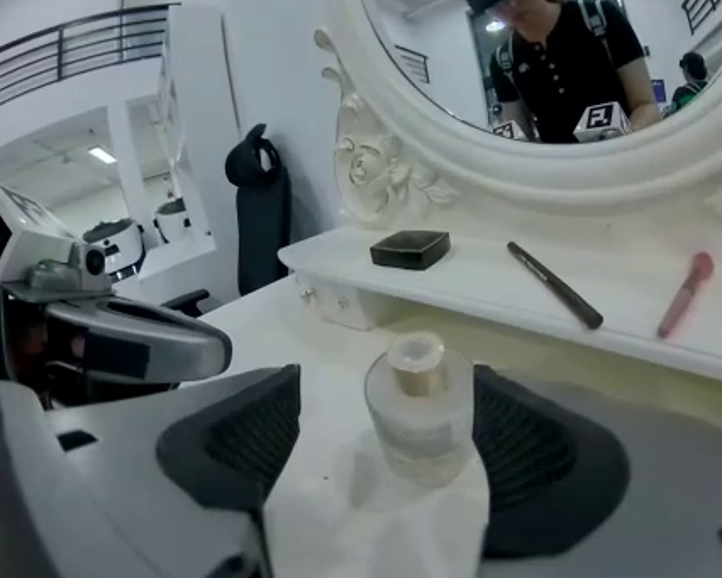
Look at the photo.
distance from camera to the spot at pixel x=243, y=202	87.2 centimetres
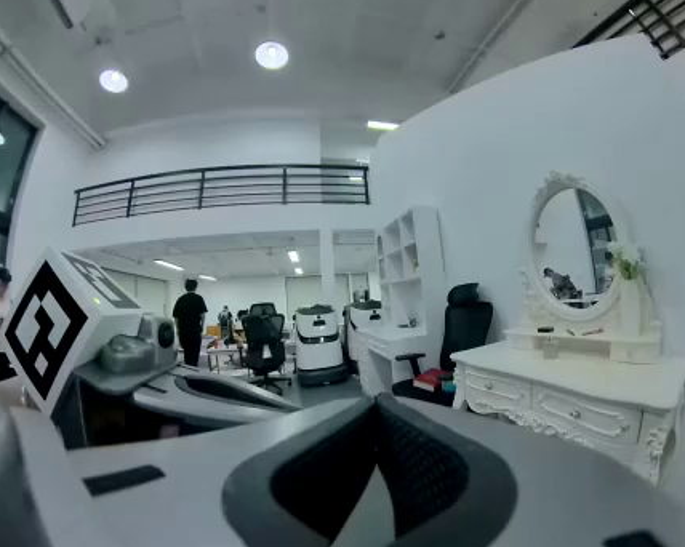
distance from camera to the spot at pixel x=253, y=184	414.0 centimetres
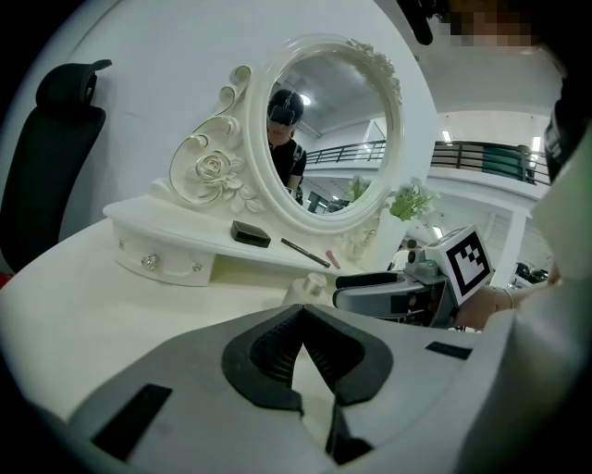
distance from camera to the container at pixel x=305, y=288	19.8 centimetres
